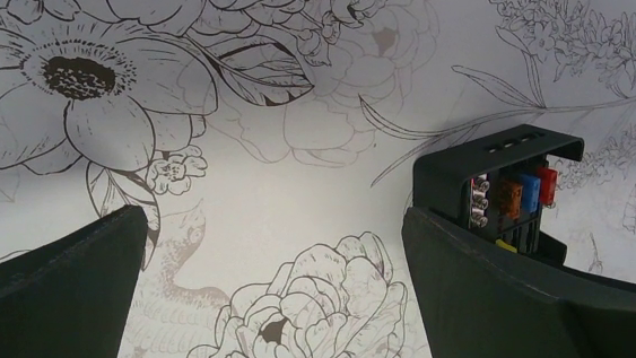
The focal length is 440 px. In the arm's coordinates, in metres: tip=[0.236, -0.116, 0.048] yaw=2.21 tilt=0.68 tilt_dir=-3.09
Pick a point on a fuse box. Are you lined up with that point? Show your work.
Fuse box: pixel (489, 183)
Spot straight below the gripper: (220, 173)
Error right in the picture: about 0.132 m
Error up in the picture: about -0.017 m
Picture right, in the arm's axes = (cos(yaw), sin(yaw)) = (cos(2.21), sin(2.21)) = (-0.597, 0.803)
Picture up, in the arm's axes = (-sin(yaw), cos(yaw)) = (-0.803, -0.597)
Move = error right * picture right + error up * picture up = 0.132 * (-0.597, 0.803) + (-0.017) * (-0.803, -0.597) = (-0.065, 0.116) m
Target = tip + move = (0.236, -0.116) + (-0.065, 0.116) = (0.171, 0.000) m
Distance to move = sqrt((-0.065)^2 + 0.116^2) = 0.133 m
Lined up (within 0.02 m)? 0.133 >= 0.02, so no
